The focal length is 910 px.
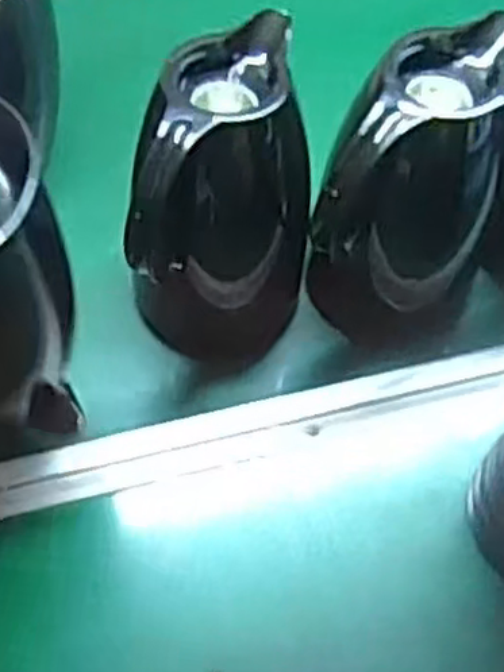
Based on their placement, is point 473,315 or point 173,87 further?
point 473,315

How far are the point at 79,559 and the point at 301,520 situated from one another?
162mm

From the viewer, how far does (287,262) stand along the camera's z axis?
684 millimetres

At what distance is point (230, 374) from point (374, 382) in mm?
123

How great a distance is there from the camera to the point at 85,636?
612 millimetres

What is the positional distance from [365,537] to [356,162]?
9.68 inches

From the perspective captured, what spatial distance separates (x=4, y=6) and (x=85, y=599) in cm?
42.2

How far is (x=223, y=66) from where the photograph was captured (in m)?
0.597

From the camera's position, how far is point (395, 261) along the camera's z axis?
2.178 ft

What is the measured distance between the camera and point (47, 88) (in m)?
0.736

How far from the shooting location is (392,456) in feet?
2.184

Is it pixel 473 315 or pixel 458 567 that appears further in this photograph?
pixel 473 315

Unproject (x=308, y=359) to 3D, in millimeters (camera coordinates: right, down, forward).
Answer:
(48, 23, 791)

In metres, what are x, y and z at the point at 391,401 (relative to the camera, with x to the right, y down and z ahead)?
(0.104, 0.052, 0.695)

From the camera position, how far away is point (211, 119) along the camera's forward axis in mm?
552

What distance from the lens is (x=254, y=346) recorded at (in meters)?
0.734

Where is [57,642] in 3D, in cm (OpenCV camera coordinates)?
(-13.8, 21.8, 61.3)

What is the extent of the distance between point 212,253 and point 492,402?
0.807 feet

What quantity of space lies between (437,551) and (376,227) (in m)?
0.226

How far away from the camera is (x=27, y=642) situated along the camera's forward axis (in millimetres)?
613
